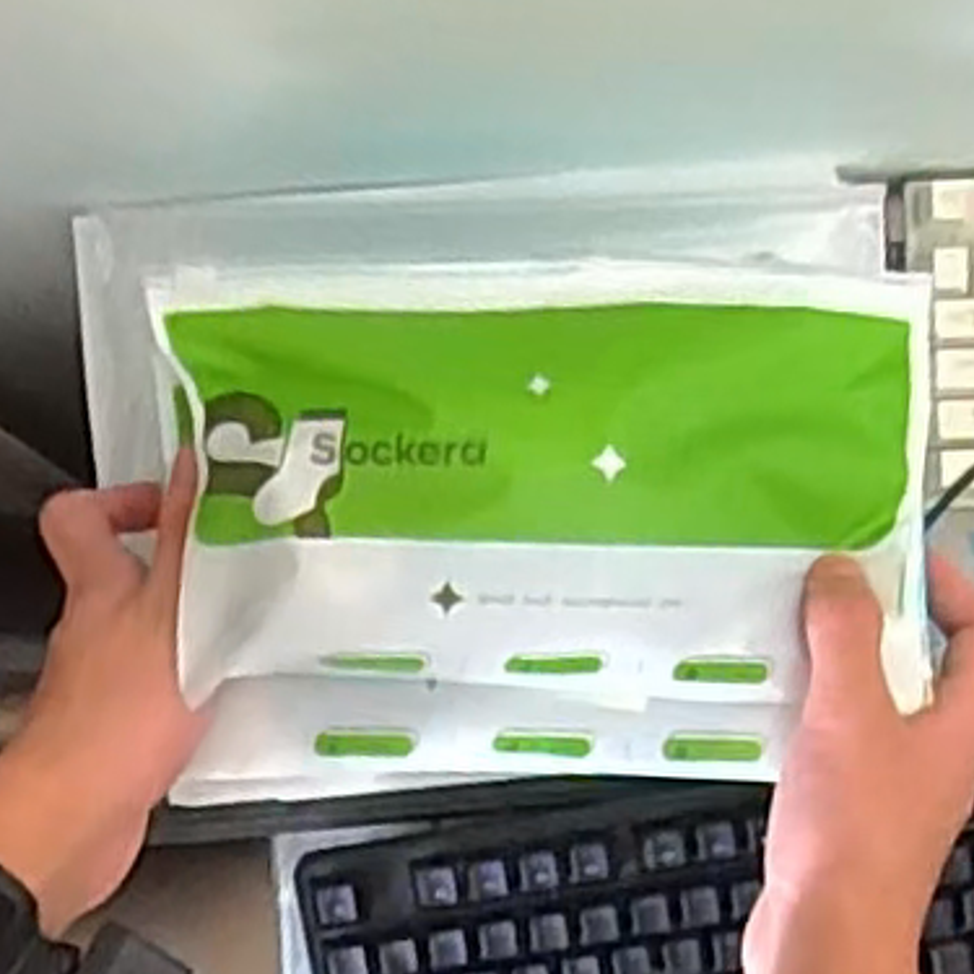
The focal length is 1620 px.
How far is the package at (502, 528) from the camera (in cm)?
49.3
